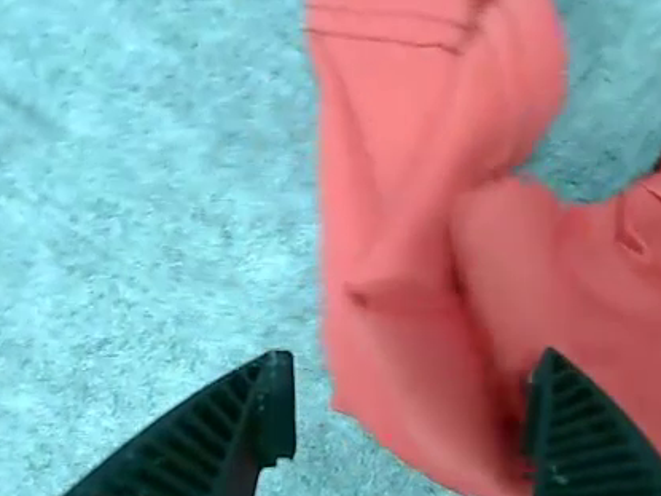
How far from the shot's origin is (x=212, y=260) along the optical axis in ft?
0.747

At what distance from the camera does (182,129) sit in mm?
213

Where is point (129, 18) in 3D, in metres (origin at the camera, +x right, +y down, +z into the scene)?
(-0.056, -0.064, 0.202)

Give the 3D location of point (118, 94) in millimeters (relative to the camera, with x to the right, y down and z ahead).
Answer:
(-61, -44, 209)

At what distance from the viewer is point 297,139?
0.214 metres

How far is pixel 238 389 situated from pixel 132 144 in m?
0.117

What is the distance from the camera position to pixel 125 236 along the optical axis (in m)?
0.225

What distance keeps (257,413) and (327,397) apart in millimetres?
134

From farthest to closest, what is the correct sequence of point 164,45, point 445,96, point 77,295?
point 77,295, point 164,45, point 445,96

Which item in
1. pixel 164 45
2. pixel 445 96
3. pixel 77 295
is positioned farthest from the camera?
pixel 77 295

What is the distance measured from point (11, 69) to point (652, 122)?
0.186 meters

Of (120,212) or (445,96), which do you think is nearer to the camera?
(445,96)

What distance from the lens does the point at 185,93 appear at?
0.209 m

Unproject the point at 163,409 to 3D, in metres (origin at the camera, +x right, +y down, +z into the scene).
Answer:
(-0.057, 0.055, 0.247)

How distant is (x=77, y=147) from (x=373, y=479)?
0.150 meters

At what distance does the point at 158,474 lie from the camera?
0.095 meters

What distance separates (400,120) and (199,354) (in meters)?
0.110

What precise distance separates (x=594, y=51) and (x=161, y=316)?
0.154 meters

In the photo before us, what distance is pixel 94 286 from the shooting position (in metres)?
0.231

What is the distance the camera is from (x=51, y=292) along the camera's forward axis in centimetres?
23.2

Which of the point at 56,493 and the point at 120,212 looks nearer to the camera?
the point at 120,212

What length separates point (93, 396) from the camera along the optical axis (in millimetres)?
245

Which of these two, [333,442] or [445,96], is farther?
[333,442]
